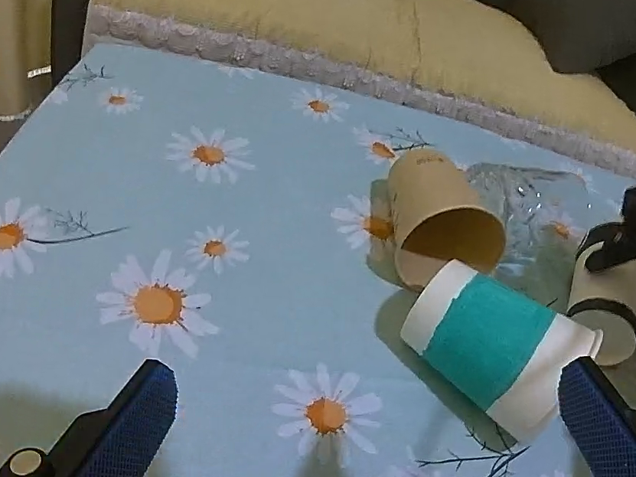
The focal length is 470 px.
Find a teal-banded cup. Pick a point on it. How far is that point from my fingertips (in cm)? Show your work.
Where the fingertips would meet: at (372, 354), depth ~ 13.1 cm
Teal-banded cup: at (503, 349), depth ~ 21.5 cm
Ahead = object depth - fingertip depth = 21.5 - 13.1 = 8.4 cm
Right of the fingertips ~ 6.2 cm
Down from the fingertips ~ 2.2 cm
Total distance = sqrt(ahead**2 + right**2 + down**2) = sqrt(8.4**2 + 6.2**2 + 2.2**2) = 10.7 cm
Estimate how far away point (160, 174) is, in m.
0.29
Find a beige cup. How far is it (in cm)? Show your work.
Position in the image: (444, 228)
Edge pixels: (393, 221), (490, 211)
Size in the image = sqrt((490 - 393)**2 + (221 - 211)**2) = 98 px
Actual size ~ 5.9 cm
Distance = focal length * actual size / size in the image = 470 * 5.9 / 98 = 28.3 cm
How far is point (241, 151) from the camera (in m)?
0.34
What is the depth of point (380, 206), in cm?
34.9
